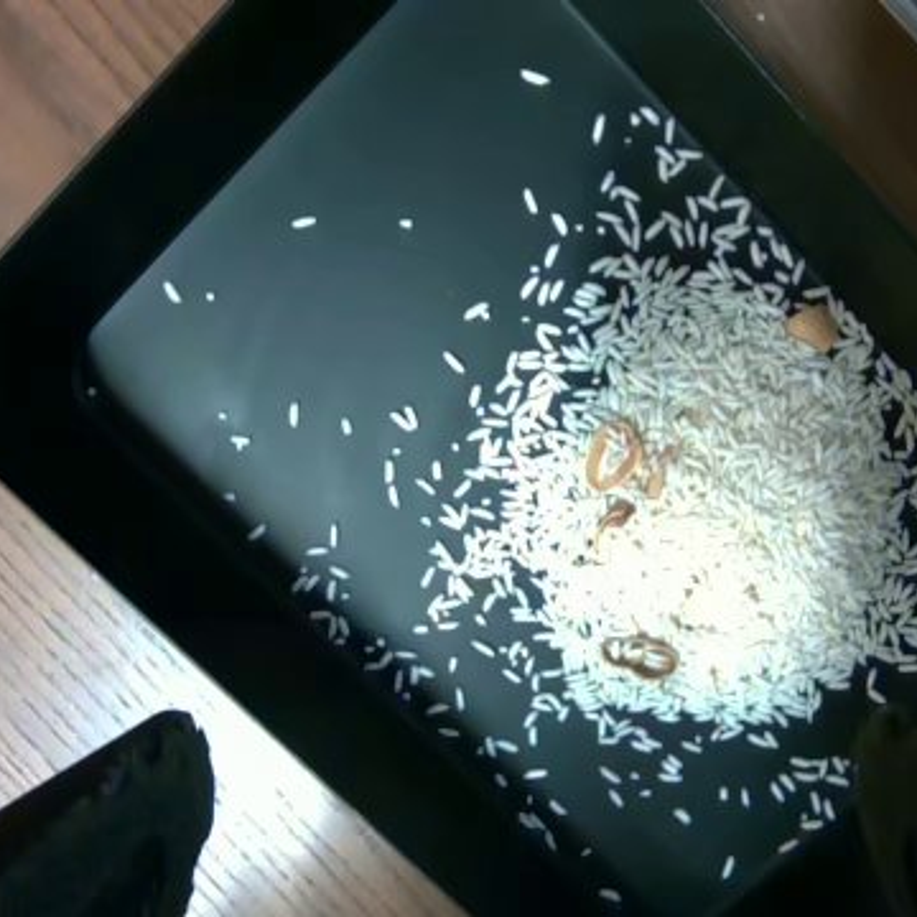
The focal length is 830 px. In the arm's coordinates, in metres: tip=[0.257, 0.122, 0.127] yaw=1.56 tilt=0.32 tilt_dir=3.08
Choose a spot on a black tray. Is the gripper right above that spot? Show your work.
Black tray: pixel (92, 424)
Going straight down, the gripper lands at: (515, 516)
Error right in the image ≈ -0.116 m
Error up in the image ≈ 0.025 m
Image right, in the arm's axes = (cos(yaw), sin(yaw)) = (cos(1.56), sin(1.56)) = (0.011, 1.000)
Image up, in the arm's axes = (-sin(yaw), cos(yaw)) = (-1.000, 0.011)
Move = error right · image right + error up · image up = -0.116 · (0.011, 1.000) + 0.025 · (-1.000, 0.011) = (-0.026, -0.116) m
Goal = tip + move = (0.257, 0.122) + (-0.026, -0.116) = (0.231, 0.006) m
Length of the move = √((-0.026)² + (-0.116)²) = 0.119 m
Lined up (within 0.02 m)? 0.119 ≥ 0.02, so no
